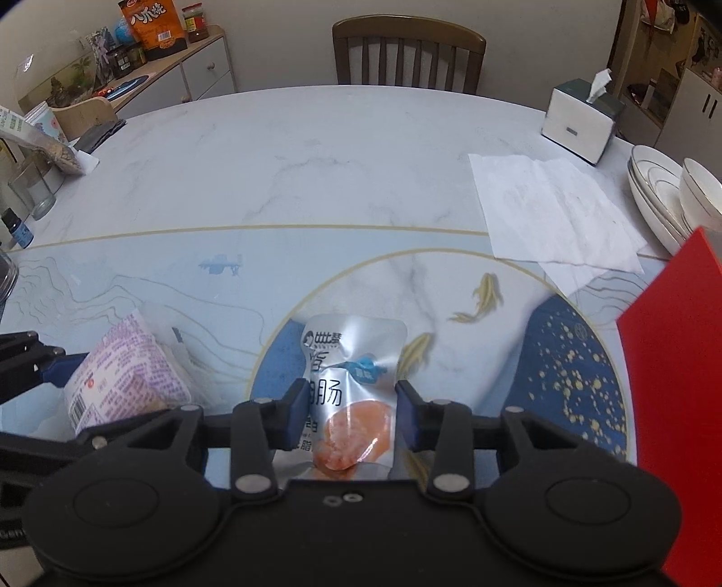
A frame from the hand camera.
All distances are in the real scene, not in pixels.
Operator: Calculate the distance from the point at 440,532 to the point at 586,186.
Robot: 376 millimeters or so.
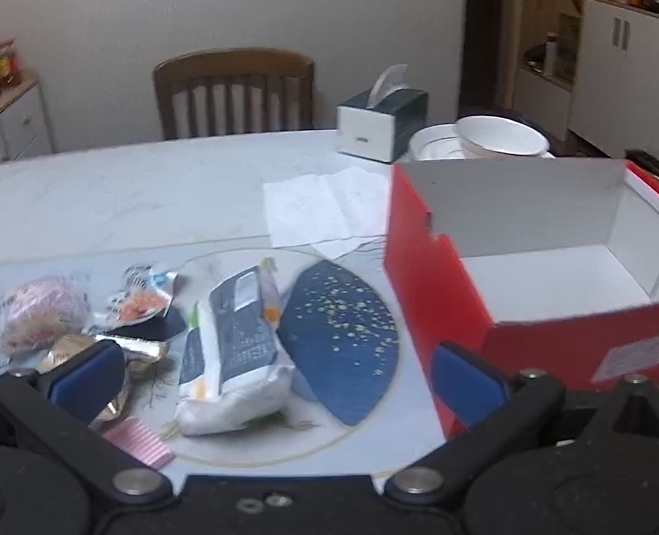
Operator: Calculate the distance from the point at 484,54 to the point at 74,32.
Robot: 2715 millimeters or so.
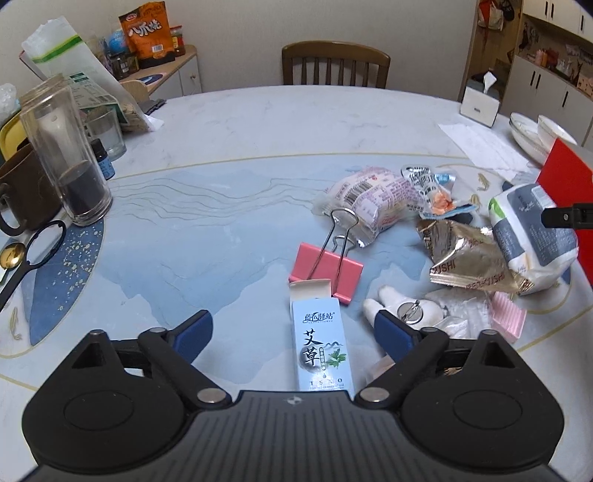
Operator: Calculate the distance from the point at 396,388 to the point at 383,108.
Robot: 524 millimeters or so.
